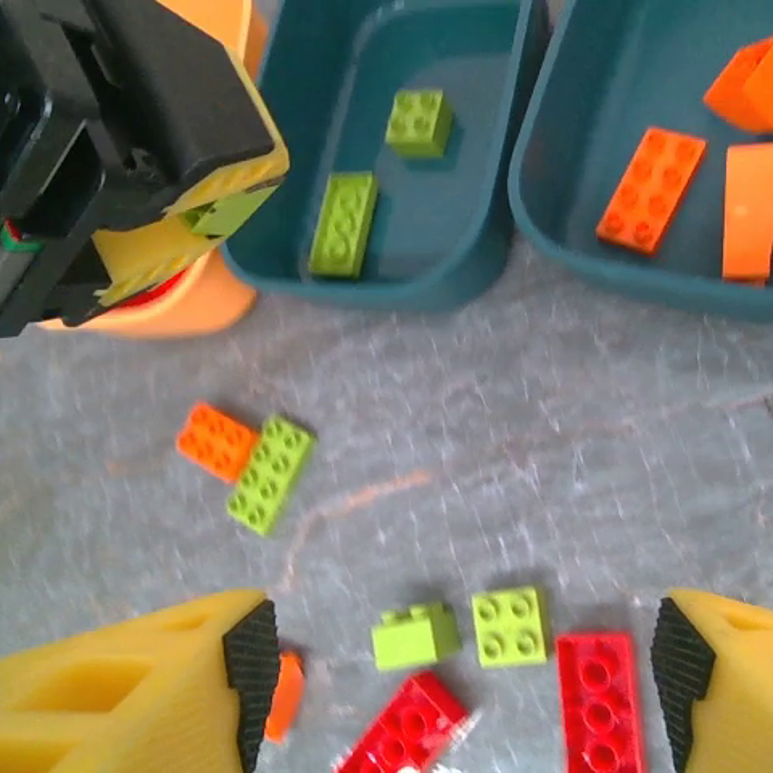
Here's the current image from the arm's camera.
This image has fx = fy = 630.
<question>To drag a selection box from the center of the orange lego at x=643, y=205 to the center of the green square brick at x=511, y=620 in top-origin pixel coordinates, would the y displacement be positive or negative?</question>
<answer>Positive.</answer>
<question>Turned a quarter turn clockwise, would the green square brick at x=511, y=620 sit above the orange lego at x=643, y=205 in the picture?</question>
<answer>Yes.</answer>
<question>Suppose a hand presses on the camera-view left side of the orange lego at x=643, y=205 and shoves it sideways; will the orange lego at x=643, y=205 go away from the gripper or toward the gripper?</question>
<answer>Away from the gripper.</answer>
